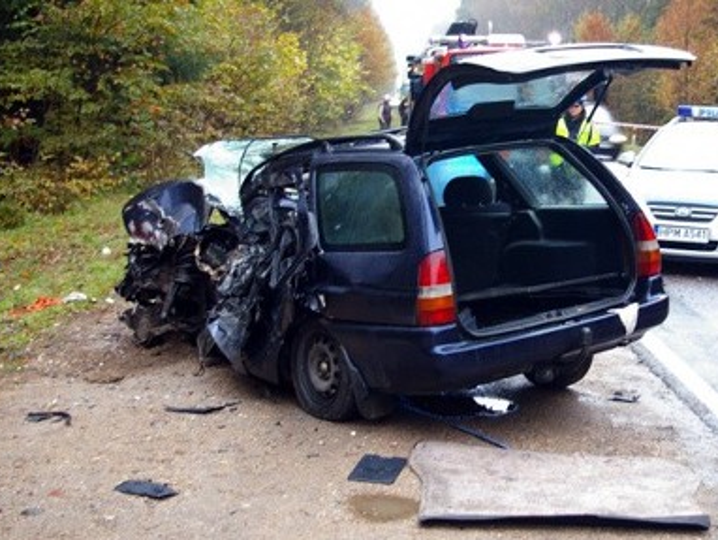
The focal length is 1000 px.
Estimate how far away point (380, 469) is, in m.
5.098
